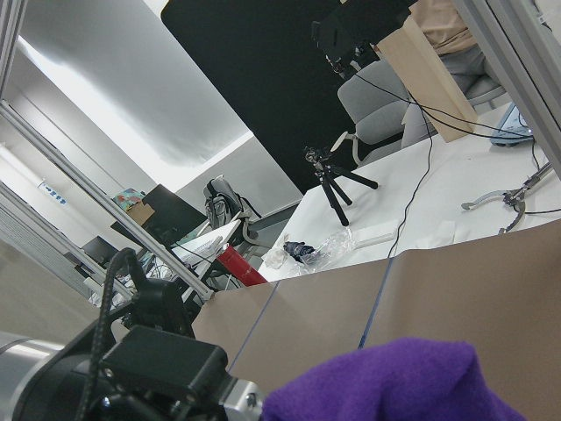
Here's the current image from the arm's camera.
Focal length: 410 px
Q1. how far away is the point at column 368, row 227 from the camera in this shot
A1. Maybe 1258 millimetres.

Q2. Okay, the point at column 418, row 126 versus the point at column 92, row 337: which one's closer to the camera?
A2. It's the point at column 92, row 337.

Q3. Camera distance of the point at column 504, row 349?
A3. Roughly 561 millimetres from the viewpoint.

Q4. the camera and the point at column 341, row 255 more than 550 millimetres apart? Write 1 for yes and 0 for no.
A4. 1

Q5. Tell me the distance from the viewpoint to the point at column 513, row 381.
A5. Approximately 521 millimetres.

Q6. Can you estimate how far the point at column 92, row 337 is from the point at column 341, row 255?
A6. It comes to 1001 millimetres.

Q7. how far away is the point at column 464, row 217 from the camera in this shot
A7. I'd estimate 989 millimetres.

